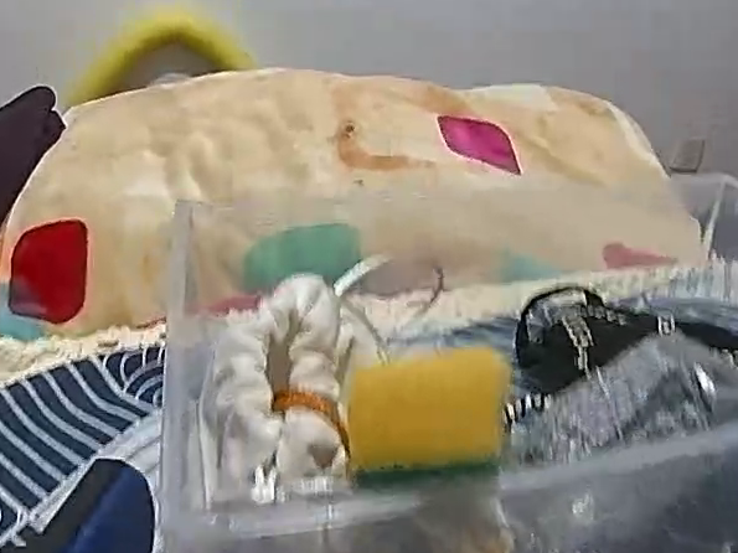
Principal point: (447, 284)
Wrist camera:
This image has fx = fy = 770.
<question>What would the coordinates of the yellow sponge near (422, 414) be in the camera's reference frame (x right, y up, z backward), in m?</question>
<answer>(-0.007, -0.037, -0.177)</answer>
